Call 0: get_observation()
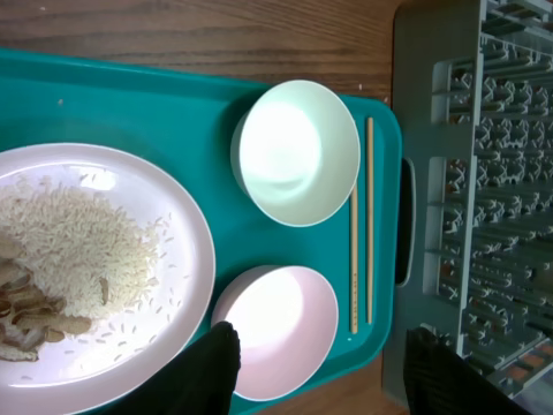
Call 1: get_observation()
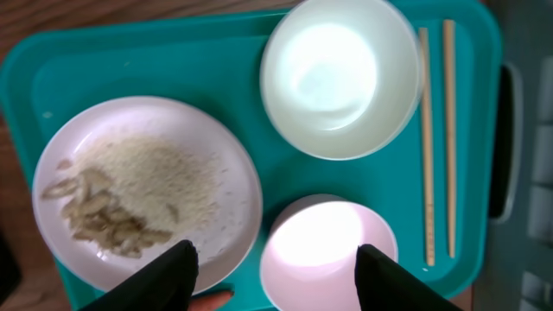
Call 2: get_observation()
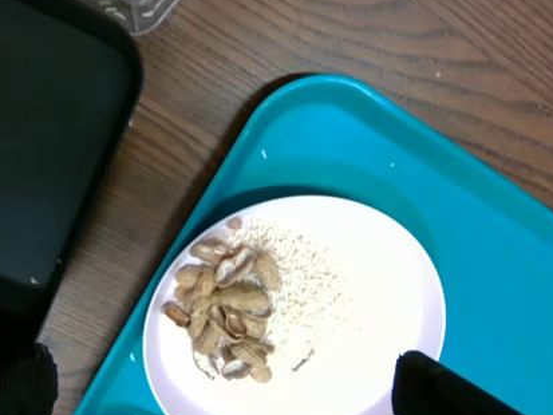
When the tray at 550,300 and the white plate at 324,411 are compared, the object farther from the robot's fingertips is the tray.
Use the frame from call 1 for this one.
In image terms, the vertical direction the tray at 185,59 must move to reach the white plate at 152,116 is down.
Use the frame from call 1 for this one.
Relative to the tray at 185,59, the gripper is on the right.
